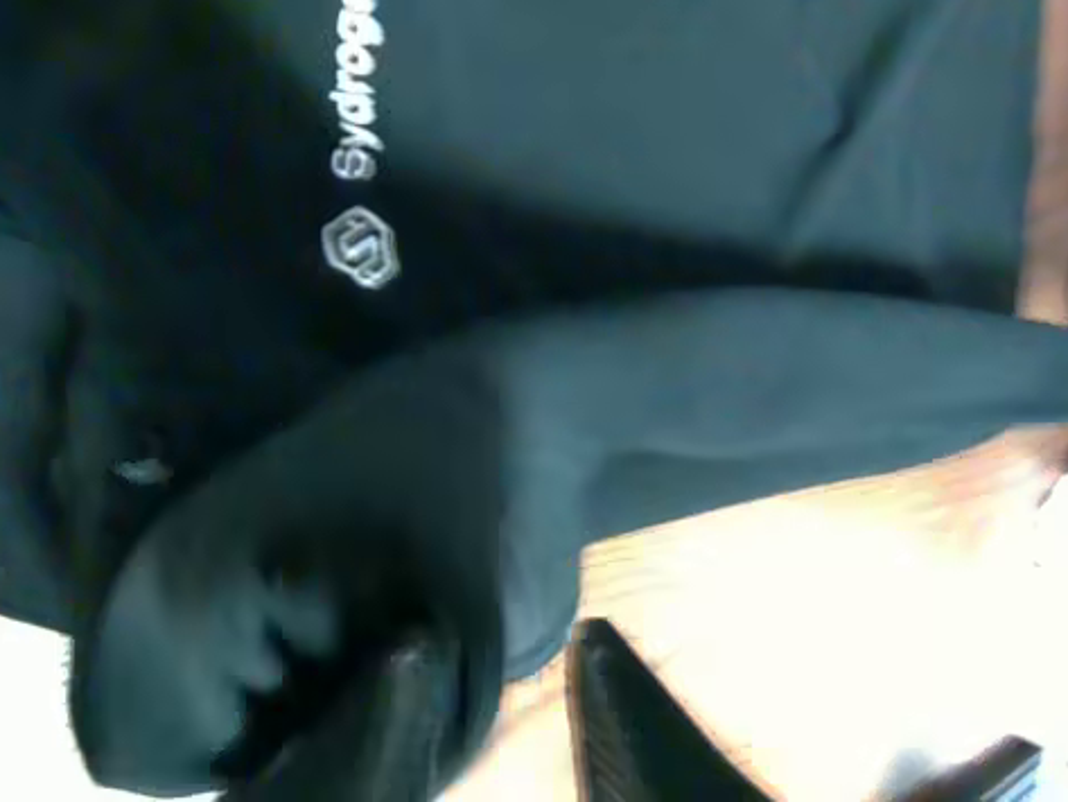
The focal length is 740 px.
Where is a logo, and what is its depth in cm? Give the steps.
Location: (369, 249)
Edges: (334, 220), (391, 277)
Span in pixels = √((391 - 334)² + (277 - 220)²) = 81 px
Real span ≈ 2.3 cm
Distance = focal length × real span / span in pixels = 740 × 2.3 / 81 = 21.0 cm
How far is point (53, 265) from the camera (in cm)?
17.3
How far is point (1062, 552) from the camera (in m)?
0.55
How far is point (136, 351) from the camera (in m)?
0.18
